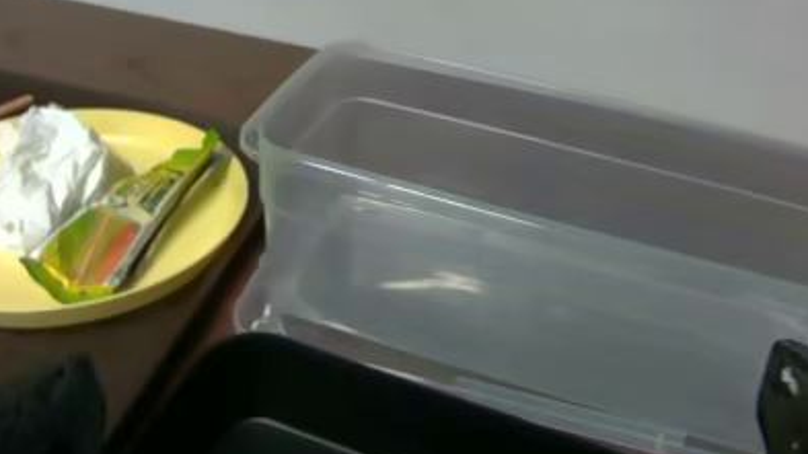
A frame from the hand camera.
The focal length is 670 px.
The tissue at (60, 169) left of the gripper? (yes/no)
=> yes
Would a 60 centimeters advance of the TCP along its approach vector fall short of the tissue at (60, 169)? (yes/no)
=> no
